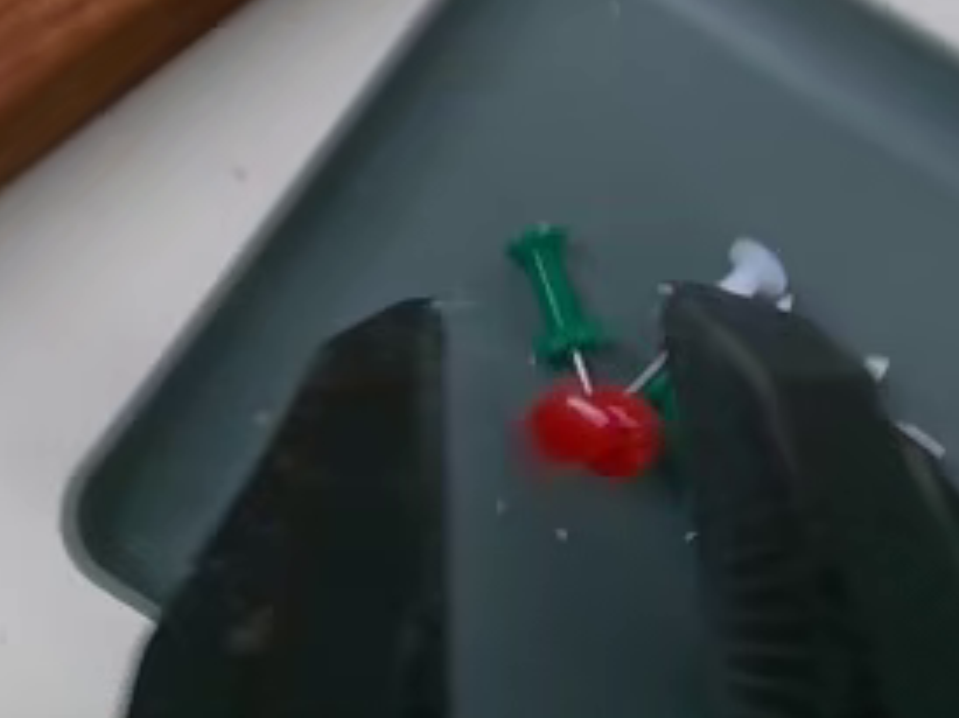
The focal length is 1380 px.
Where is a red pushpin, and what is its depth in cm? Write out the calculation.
Position in the image: (600, 432)
Endpoints: (530, 432), (659, 432)
Size in the image = 659 − 530 = 129 px
True size ≈ 1.3 cm
Distance = focal length × true size ÷ size in the image = 1380 × 1.3 ÷ 129 = 13.9 cm
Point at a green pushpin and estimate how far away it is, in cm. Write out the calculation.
Position in the image: (568, 334)
Endpoints: (524, 231), (589, 386)
Size in the image = √((589 − 524)² + (386 − 231)²) = 168 px
True size ≈ 1.7 cm
Distance = focal length × true size ÷ size in the image = 1380 × 1.7 ÷ 168 = 14.0 cm
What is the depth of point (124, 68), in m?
0.142
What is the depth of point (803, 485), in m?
0.072
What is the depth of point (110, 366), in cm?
13.5
